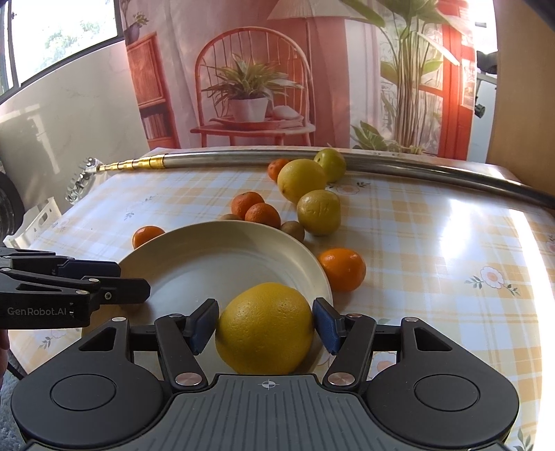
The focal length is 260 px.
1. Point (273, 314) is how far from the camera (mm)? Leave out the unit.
113
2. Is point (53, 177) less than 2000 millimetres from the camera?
Yes
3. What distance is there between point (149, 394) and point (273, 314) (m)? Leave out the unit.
0.071
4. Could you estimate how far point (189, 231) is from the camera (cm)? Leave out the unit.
25.2
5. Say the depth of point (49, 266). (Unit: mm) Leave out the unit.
151
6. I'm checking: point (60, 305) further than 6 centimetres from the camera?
Yes
